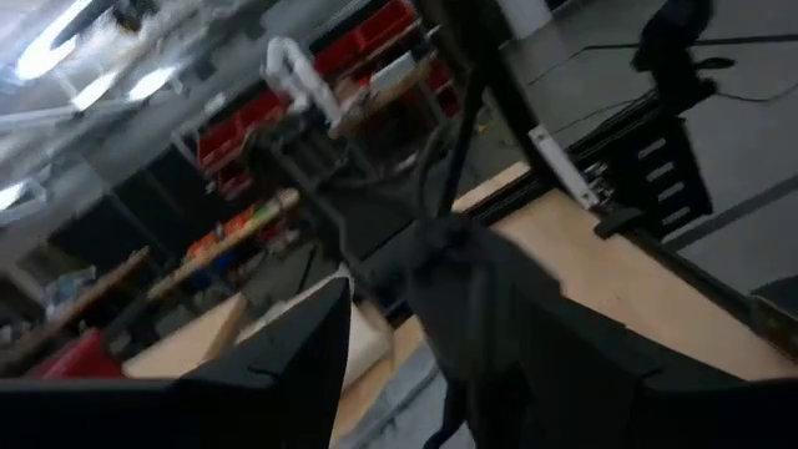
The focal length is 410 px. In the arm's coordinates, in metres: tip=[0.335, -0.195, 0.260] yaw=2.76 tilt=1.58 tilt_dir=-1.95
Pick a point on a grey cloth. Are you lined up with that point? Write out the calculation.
Grey cloth: pixel (400, 422)
Spot straight below the gripper: below the image
Offset right in the image ≈ -0.161 m
Offset up in the image ≈ 0.252 m
Image right, in the arm's axes = (cos(yaw), sin(yaw)) = (cos(2.76), sin(2.76)) = (-0.928, 0.372)
Image up, in the arm's axes = (-sin(yaw), cos(yaw)) = (-0.372, -0.928)
Move = offset right × image right + offset up × image up = -0.161 × (-0.928, 0.372) + 0.252 × (-0.372, -0.928) = (0.056, -0.294) m
New position = tip + move = (0.335, -0.195) + (0.056, -0.294) = (0.391, -0.489) m
Length of the move = √(0.056² + (-0.294)²) = 0.299 m
Lined up (within 0.02 m)? 0.299 ≥ 0.02, so no
